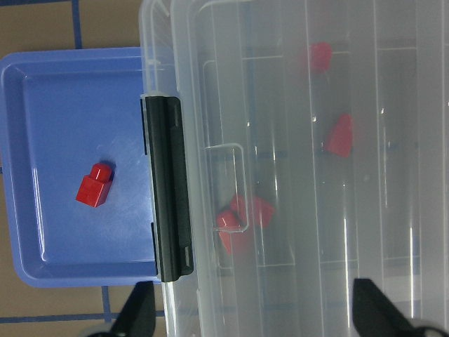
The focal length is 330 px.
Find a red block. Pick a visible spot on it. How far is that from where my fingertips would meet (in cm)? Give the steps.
Where the fingertips would meet: at (251, 286), depth ≈ 16.0 cm
Red block: at (95, 184), depth ≈ 44.7 cm
Ahead = object depth - fingertip depth = 44.7 - 16.0 = 28.7 cm
Right of the fingertips ≈ -19.2 cm
Down from the fingertips ≈ -3.8 cm
Total distance = √(ahead² + right² + down²) = √(28.7² + (-19.2)² + (-3.8)²) = 34.7 cm
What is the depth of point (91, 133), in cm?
46.6
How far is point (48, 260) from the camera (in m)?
0.486
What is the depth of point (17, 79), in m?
0.446
